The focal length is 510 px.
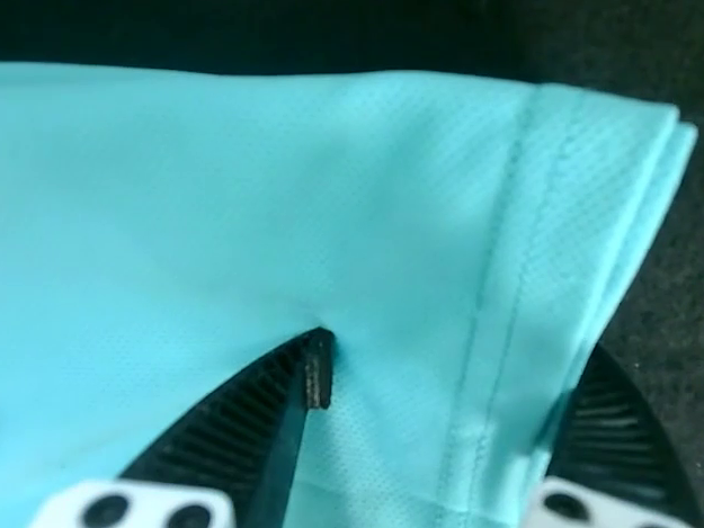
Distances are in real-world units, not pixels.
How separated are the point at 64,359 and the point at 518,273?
125 mm

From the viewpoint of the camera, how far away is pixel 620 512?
7.0 cm

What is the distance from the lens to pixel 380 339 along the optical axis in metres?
0.124

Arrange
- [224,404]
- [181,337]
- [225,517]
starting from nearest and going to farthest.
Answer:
1. [225,517]
2. [224,404]
3. [181,337]

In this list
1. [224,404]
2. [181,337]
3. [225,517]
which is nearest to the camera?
[225,517]

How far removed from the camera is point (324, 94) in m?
0.114

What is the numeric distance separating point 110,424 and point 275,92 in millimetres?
105

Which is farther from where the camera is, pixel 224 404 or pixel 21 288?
pixel 21 288

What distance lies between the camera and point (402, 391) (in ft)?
0.406

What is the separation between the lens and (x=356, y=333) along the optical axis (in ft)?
0.413

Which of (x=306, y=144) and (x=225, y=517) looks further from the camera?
(x=306, y=144)

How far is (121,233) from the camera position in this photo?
5.35 inches

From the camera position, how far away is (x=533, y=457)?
0.384ft

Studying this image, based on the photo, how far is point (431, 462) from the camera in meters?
0.124

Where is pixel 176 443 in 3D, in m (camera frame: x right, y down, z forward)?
(-0.031, 0.032, 0.091)

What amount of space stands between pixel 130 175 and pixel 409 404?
3.59 inches

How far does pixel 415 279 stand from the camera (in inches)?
4.64

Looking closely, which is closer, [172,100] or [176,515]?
[176,515]

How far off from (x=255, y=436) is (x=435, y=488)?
0.054 meters

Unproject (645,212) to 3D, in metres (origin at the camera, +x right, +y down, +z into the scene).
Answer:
(0.060, -0.011, 0.102)

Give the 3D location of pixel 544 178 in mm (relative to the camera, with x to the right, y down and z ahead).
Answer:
(39, -17, 103)
